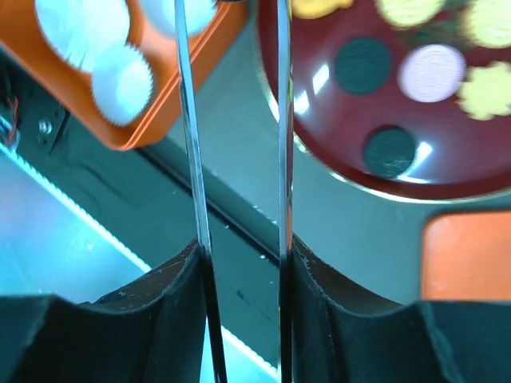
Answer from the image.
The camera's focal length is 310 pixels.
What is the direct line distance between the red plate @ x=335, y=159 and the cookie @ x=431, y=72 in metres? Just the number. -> 0.106
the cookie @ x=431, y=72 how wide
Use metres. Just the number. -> 0.049
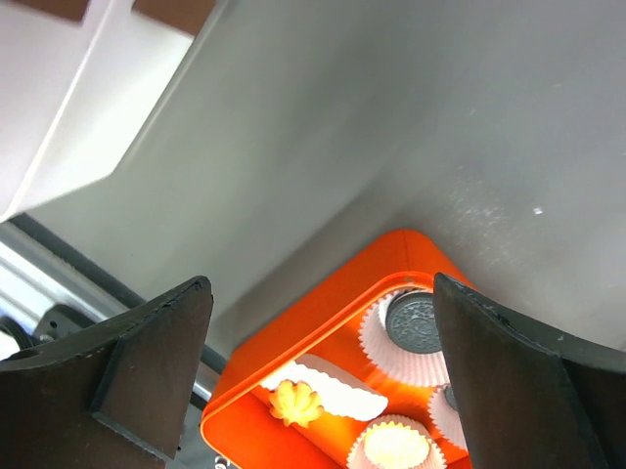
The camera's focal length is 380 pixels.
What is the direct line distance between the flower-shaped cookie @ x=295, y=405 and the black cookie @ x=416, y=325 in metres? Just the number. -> 0.112
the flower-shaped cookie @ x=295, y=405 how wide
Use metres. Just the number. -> 0.036
